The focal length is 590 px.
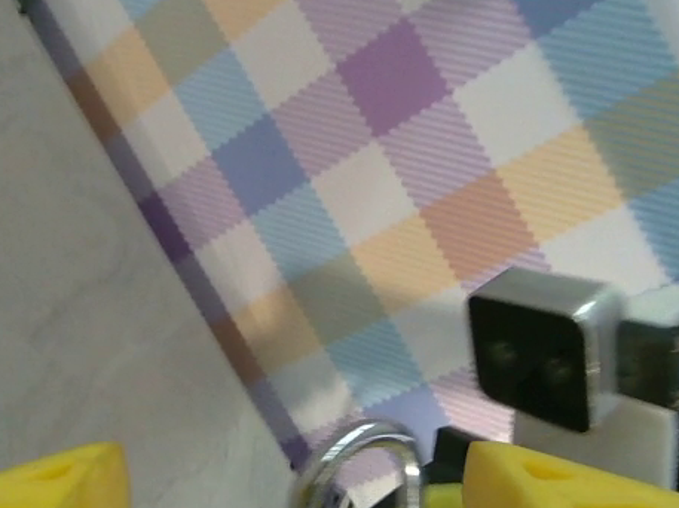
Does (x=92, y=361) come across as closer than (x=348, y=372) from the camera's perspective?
Yes

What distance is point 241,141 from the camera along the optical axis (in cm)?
65.9

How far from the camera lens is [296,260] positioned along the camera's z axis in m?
0.68

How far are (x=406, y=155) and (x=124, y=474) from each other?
0.55m

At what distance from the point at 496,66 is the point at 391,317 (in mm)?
283

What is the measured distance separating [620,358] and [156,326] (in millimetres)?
473

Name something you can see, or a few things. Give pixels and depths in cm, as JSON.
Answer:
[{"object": "shackle", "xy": [352, 489], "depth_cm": 72.9}]

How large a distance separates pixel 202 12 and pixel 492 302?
567mm

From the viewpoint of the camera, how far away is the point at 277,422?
2.390 feet

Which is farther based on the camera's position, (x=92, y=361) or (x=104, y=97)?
(x=104, y=97)

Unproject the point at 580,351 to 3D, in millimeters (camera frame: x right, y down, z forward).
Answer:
(68, 28, 171)

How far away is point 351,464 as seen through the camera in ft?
2.36

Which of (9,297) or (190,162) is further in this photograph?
(190,162)

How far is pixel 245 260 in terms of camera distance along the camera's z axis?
69.3 cm

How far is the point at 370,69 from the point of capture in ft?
1.98

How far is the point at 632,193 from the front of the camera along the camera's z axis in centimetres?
57.0

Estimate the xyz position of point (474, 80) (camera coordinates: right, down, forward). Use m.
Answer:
(0.131, -0.169, 0.582)

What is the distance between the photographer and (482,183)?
1.980 feet
